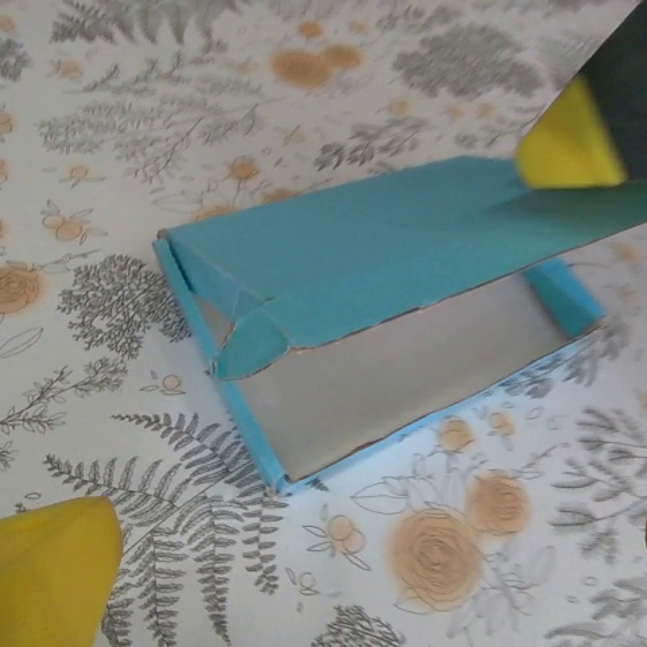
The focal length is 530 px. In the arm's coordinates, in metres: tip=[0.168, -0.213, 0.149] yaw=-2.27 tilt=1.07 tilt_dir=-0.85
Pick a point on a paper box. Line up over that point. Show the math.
Paper box: at (355, 309)
Where the gripper would land: (291, 605)
Error right in the picture ≈ 0.000 m
Error up in the picture ≈ 0.060 m
Picture right, in the arm's axes = (cos(yaw), sin(yaw)) = (cos(-2.27), sin(-2.27)) = (-0.644, -0.765)
Picture up, in the arm's axes = (-sin(yaw), cos(yaw)) = (0.765, -0.644)
Move = error right * picture right + error up * picture up = 0.000 * (-0.644, -0.765) + 0.060 * (0.765, -0.644) = (0.046, -0.039) m
Goal = tip + move = (0.168, -0.213) + (0.046, -0.039) = (0.214, -0.252) m
Length of the move = sqrt(0.046^2 + (-0.039)^2) = 0.060 m
Lined up to begin with (within 0.02 m)? 0.060 >= 0.02, so no
